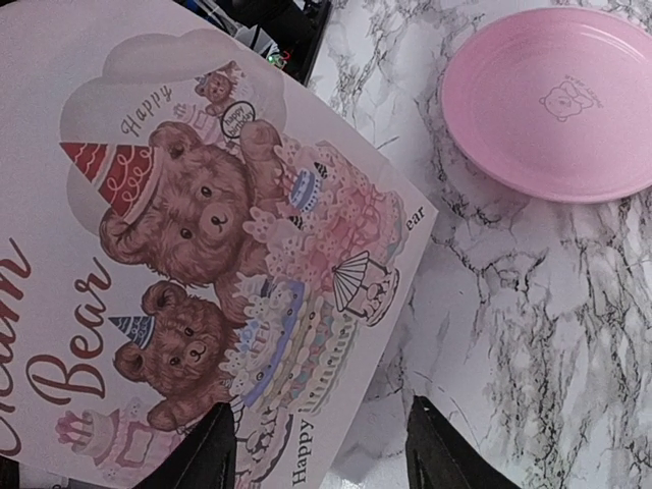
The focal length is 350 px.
Estimate the left/right move needed to align the gripper with the pink plate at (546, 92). Right 17.9 cm.
Tell me how far into the scene the pink plate sits, measured from the camera. 21.8 cm.
